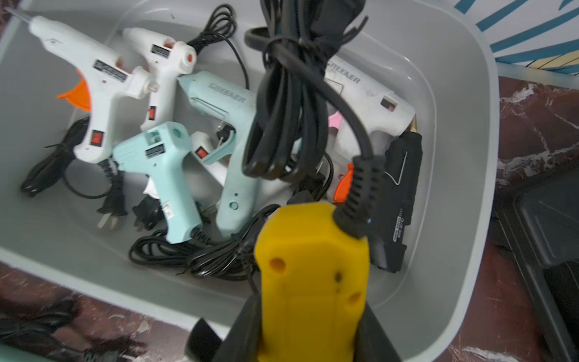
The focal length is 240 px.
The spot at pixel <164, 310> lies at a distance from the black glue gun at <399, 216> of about 0.23 metres.
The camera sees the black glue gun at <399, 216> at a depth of 0.26 metres.
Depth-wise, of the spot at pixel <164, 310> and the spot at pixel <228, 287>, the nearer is the spot at pixel <164, 310>.
